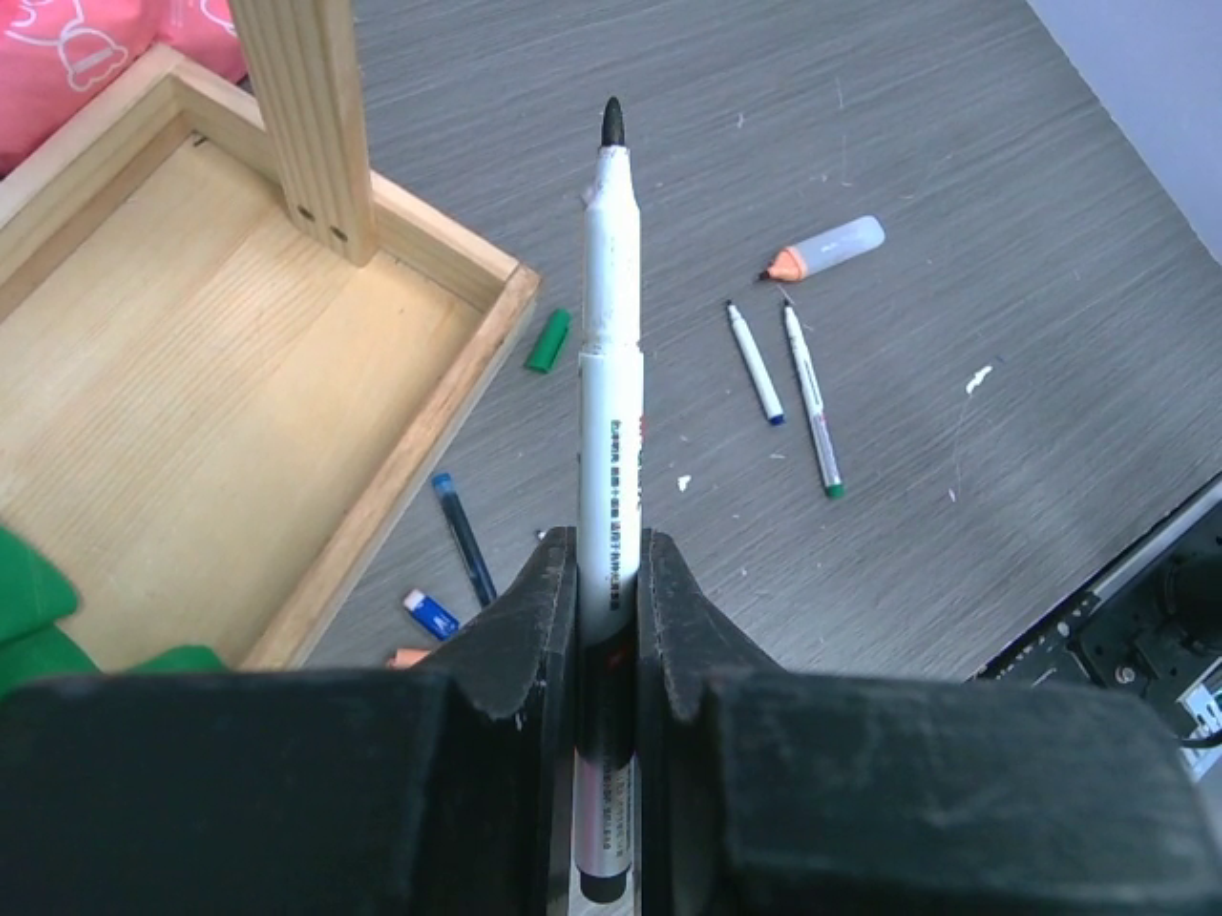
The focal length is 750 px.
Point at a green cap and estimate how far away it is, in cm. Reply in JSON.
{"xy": [548, 344], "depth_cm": 43.8}
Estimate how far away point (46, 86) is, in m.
0.344
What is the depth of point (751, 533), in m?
0.447
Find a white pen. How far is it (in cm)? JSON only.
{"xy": [770, 401], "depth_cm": 46.4}
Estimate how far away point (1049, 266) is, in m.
0.564
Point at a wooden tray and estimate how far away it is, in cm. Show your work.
Position in the image: (252, 338)
Opposite edges: (71, 123), (370, 552)
Size in pixels = sqrt((370 - 71)**2 + (552 - 123)**2) = 523 px
Physical size ~ 25.7 cm
Distance = focal length * physical size / size in pixels = 750 * 25.7 / 523 = 36.9 cm
